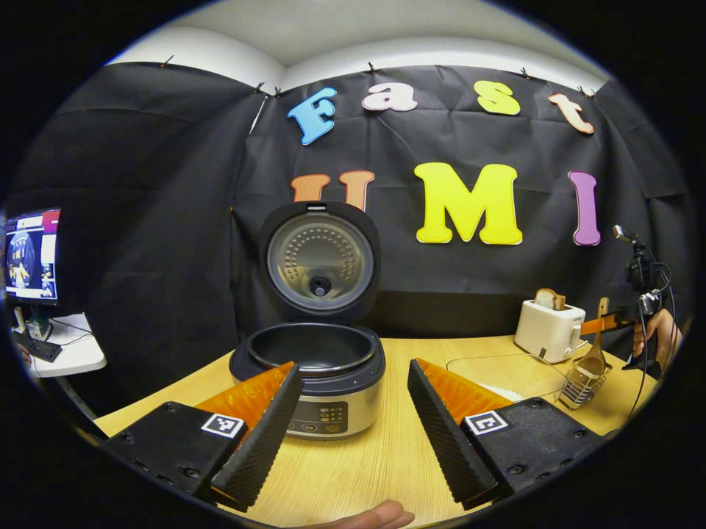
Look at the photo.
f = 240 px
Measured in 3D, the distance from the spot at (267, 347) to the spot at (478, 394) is 14 in.
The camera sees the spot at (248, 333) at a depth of 34 in.
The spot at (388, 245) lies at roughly 28 in from the camera.
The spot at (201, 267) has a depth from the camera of 30 in.
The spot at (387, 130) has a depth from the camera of 28 in.
